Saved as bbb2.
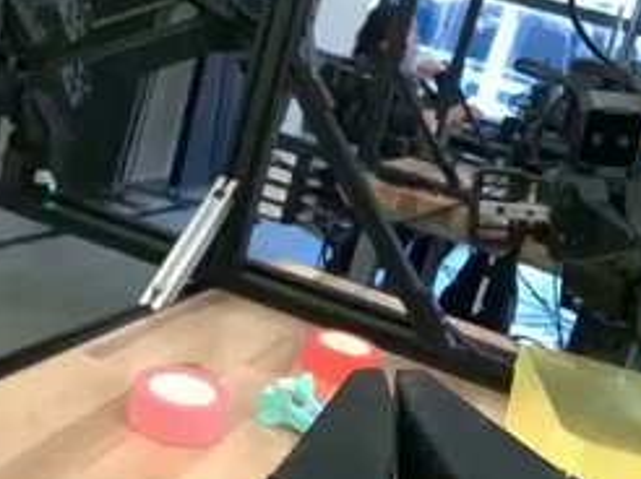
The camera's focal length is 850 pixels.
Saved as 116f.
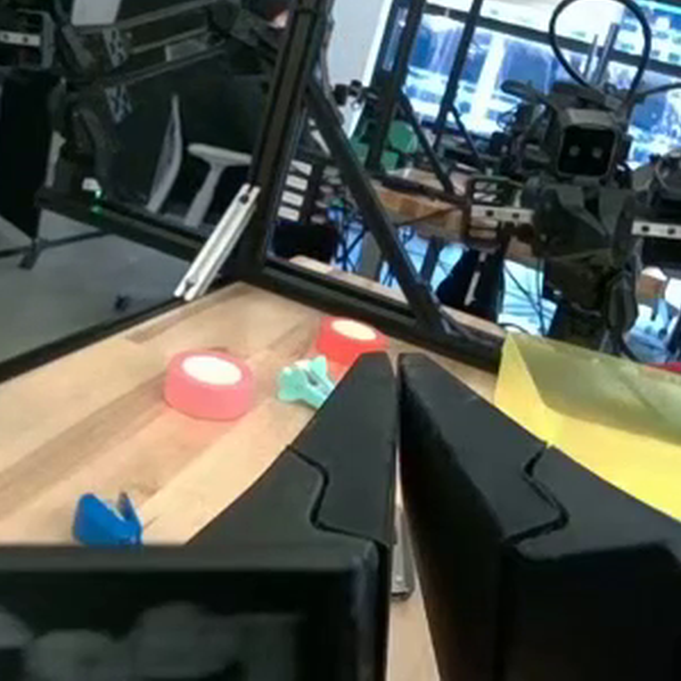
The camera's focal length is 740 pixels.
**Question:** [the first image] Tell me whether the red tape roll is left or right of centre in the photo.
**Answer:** Left.

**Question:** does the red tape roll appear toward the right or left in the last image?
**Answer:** Left.

